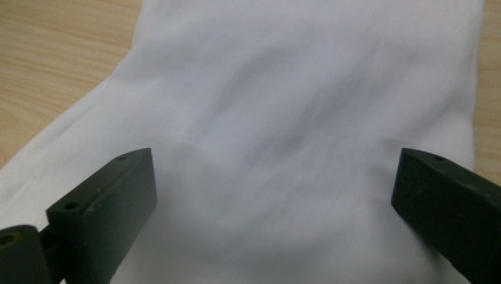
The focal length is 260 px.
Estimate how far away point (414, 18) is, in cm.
11.8
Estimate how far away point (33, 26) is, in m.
0.157
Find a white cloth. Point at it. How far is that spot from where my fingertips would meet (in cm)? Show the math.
Where the fingertips would meet: at (270, 156), depth ≈ 11.2 cm
White cloth: at (275, 94), depth ≈ 10.4 cm
Forward = object depth - fingertip depth = 10.4 - 11.2 = -0.8 cm
Right of the fingertips ≈ 0.2 cm
Down from the fingertips ≈ -2.6 cm
Straight-line distance = √(forward² + right² + down²) = √((-0.8)² + 0.2² + (-2.6)²) = 2.7 cm
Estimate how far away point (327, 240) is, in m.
0.085
